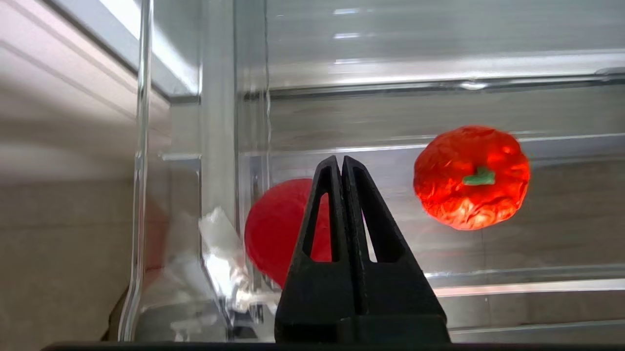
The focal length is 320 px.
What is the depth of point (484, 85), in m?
0.34
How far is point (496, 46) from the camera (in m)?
0.30
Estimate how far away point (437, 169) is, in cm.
21.1
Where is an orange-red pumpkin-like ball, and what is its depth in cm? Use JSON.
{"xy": [471, 177], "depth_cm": 19.9}
